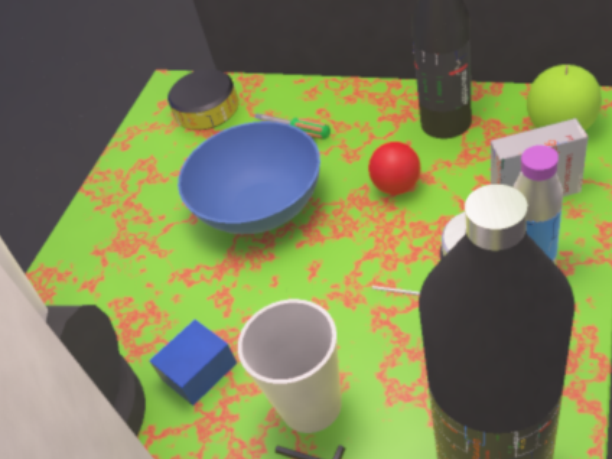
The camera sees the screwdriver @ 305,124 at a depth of 90.2cm.
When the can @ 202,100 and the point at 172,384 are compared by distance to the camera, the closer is the point at 172,384.
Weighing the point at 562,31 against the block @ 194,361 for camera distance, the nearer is the block @ 194,361.
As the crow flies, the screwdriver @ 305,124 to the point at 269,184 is 9.1cm.
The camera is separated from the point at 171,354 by 69.1cm.
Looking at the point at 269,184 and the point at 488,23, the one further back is the point at 488,23.
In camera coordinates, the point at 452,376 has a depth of 42.2cm.
